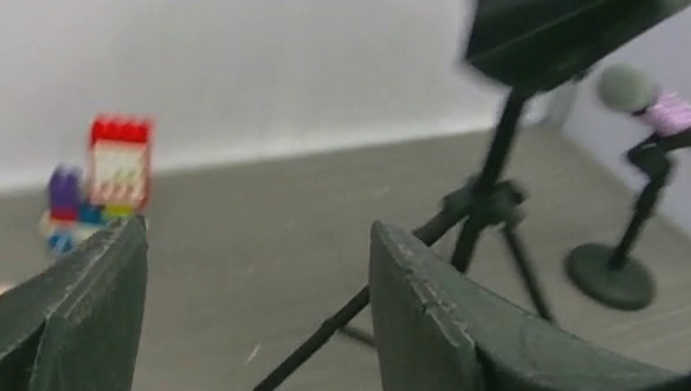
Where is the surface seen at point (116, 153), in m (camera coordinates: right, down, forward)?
(-0.245, -0.045, 0.754)

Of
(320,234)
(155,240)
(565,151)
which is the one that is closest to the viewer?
(155,240)

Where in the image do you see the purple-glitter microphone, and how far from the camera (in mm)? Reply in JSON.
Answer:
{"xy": [668, 113], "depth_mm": 787}

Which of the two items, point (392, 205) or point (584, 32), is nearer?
point (584, 32)

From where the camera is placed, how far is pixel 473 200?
0.616 metres

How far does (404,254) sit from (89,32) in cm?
81.1

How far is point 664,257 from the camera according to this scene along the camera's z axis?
1.027 metres

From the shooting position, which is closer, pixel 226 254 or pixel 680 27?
pixel 226 254

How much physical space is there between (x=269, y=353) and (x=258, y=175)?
0.309 metres

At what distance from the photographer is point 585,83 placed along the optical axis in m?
1.238

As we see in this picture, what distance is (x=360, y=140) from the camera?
3.688ft

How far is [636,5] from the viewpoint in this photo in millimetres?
475

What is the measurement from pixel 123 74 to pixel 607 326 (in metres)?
0.660

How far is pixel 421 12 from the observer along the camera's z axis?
1.049 m

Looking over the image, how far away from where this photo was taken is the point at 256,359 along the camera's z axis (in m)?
0.751

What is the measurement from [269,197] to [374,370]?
297 millimetres

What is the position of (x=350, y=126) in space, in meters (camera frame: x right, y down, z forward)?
(0.005, -0.107, 1.122)

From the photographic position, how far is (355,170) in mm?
1055
